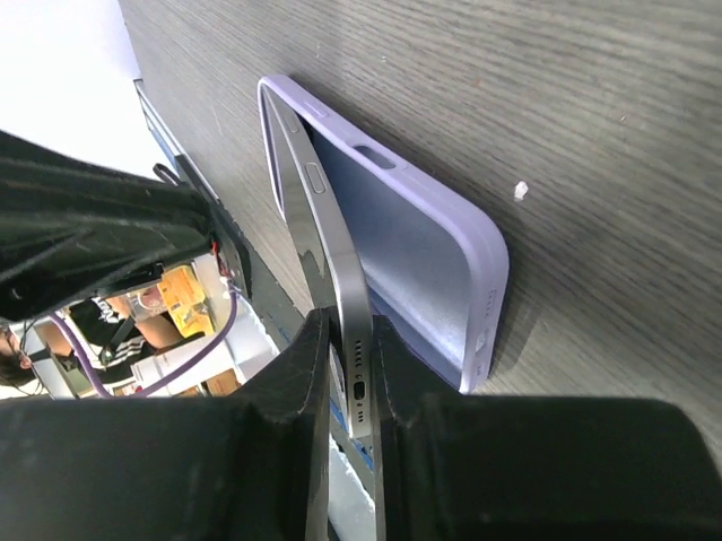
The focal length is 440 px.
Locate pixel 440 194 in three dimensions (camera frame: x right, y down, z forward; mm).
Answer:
(21, -20, 117)

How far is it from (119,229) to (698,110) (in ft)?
0.502

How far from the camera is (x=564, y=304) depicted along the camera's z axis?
0.109 metres

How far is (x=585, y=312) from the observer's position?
0.344 ft

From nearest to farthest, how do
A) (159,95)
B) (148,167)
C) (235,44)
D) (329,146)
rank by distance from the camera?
1. (329,146)
2. (235,44)
3. (159,95)
4. (148,167)

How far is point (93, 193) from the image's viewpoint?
0.454 feet

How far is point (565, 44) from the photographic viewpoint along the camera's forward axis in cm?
8.5

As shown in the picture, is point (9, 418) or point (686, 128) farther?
point (686, 128)

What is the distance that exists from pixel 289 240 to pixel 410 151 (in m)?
0.157

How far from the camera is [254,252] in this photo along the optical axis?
37.5 cm

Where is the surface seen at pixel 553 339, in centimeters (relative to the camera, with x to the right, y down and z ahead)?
(5.1, 1.8, 11.7)

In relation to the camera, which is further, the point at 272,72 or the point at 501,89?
the point at 272,72

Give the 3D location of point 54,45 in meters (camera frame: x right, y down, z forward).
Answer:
(-0.392, -0.288, 0.562)

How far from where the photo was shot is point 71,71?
1.937ft

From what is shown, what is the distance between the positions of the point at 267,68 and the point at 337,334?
0.152 meters

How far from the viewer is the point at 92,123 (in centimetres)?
64.4

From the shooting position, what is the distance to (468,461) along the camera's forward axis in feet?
0.102

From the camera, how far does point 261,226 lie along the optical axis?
330 millimetres

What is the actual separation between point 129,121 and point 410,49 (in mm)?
682

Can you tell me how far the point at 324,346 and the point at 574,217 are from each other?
65 millimetres

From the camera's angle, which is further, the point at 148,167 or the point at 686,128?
the point at 148,167

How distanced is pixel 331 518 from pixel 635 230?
55.3 cm

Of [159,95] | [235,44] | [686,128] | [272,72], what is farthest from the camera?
[159,95]
